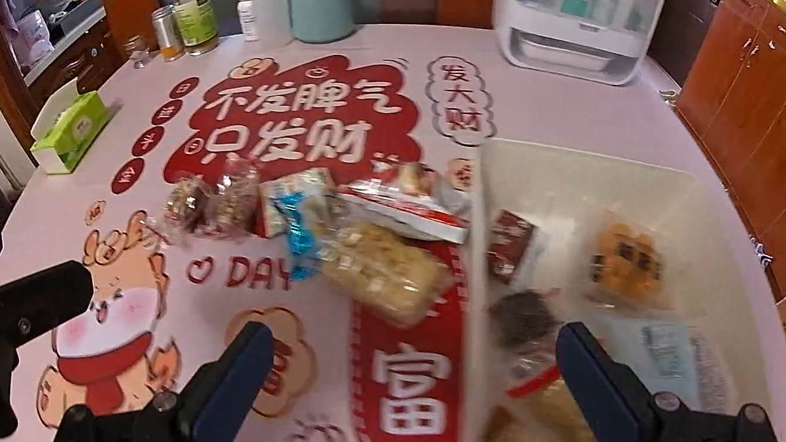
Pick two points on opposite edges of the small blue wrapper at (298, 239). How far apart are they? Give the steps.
True size ≈ 7.4 cm
Edge pixels: (288, 194), (308, 277)
Apparent size = sqrt((308 - 288)^2 + (277 - 194)^2) = 85 px
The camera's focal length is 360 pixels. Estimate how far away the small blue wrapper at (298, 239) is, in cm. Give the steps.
Distance from the camera = focal length * true size / apparent size = 360 * 7.4 / 85 = 31.3 cm
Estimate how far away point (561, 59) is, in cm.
49.3
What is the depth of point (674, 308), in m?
0.279
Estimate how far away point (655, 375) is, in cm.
19.2
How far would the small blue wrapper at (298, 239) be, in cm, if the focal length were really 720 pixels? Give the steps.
Distance from the camera = focal length * true size / apparent size = 720 * 7.4 / 85 = 62.7 cm
